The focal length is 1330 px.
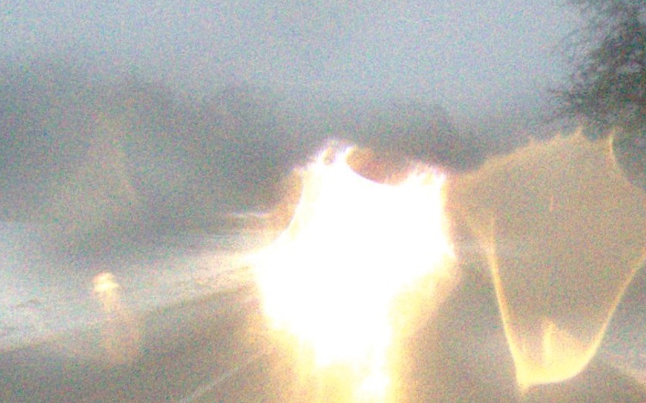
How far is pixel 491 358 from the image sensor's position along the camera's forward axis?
16670 mm

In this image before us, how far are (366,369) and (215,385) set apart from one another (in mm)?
1856

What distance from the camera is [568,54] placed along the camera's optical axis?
21.1 metres

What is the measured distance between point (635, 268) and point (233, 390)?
16932mm

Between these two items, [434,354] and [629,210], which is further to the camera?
[629,210]

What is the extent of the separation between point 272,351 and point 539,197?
36.9 ft

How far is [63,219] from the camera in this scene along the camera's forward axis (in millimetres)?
27246

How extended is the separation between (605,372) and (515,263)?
12240 mm

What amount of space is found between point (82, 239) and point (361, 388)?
15.1 meters

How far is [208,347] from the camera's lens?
19.0 metres

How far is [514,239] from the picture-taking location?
89.5ft

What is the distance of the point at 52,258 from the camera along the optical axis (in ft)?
89.4

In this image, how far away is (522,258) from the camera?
27.1 metres

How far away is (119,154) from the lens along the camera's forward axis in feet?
90.7

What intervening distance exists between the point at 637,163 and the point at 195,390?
19.2 meters

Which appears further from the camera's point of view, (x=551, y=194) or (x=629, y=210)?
(x=629, y=210)

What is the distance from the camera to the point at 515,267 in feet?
89.1

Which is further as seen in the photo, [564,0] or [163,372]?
[564,0]

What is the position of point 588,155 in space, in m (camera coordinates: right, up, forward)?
(6.49, 1.07, 32.17)

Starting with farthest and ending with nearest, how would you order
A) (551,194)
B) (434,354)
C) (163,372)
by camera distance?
1. (551,194)
2. (434,354)
3. (163,372)

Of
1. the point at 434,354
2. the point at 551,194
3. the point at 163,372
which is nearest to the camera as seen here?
the point at 163,372

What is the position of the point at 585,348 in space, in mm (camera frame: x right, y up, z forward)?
(3480, -1876, 17483)

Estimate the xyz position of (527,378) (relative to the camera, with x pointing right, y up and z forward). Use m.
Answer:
(2.22, -1.83, 14.33)
